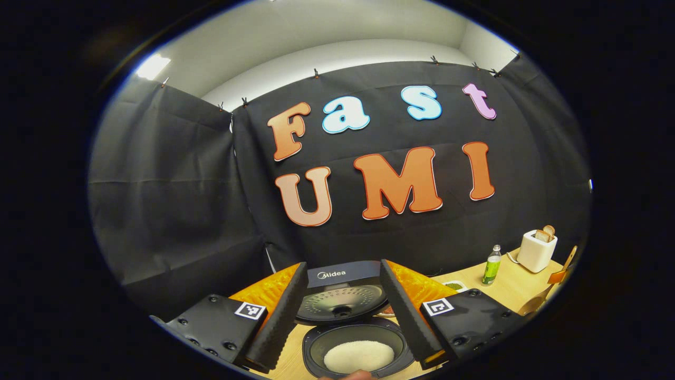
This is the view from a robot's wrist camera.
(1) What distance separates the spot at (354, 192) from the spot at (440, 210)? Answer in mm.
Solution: About 421 millimeters.
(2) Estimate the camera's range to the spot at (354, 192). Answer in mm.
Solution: It's about 787 millimeters away.
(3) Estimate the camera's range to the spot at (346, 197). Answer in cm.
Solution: 79.9 centimeters, roughly.
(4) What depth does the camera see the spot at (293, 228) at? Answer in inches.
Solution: Its depth is about 36.4 inches.
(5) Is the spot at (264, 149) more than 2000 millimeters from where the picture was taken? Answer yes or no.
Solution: no
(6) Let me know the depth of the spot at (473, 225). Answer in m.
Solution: I'd say 0.614 meters.
